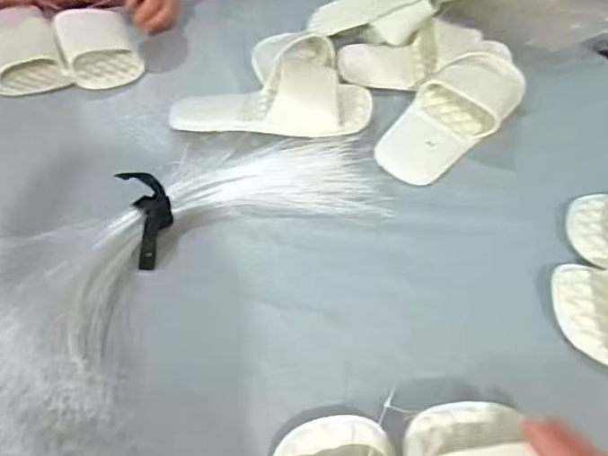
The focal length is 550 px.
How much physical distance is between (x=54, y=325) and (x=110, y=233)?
107mm

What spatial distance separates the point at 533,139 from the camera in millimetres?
816

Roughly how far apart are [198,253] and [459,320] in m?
0.247

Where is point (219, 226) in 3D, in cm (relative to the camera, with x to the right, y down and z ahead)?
(-8.4, -0.1, 54.8)

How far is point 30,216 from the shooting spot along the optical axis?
1.810ft

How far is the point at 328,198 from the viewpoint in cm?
57.4

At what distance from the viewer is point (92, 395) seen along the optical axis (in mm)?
423

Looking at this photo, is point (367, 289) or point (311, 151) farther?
point (311, 151)

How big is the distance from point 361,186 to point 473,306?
0.174 m

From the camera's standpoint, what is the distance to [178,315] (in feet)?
1.578

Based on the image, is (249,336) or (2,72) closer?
(249,336)

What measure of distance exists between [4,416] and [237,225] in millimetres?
254

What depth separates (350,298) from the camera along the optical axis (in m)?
0.500

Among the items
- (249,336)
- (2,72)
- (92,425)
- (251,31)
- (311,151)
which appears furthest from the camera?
(251,31)

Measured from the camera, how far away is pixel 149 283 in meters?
0.497

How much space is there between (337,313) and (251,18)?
53.1 centimetres

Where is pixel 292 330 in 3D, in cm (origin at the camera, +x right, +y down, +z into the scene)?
(-1.0, 8.9, 47.9)

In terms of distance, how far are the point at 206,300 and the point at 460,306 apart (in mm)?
229

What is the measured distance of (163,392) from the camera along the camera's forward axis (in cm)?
43.6

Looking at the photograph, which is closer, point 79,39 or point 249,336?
point 249,336

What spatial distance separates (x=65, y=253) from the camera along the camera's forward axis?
50.6 centimetres

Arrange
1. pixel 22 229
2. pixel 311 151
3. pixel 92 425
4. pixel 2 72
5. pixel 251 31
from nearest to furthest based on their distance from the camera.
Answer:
pixel 92 425 → pixel 22 229 → pixel 311 151 → pixel 2 72 → pixel 251 31

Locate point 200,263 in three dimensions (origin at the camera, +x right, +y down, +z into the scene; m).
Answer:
(-0.097, 0.033, 0.519)
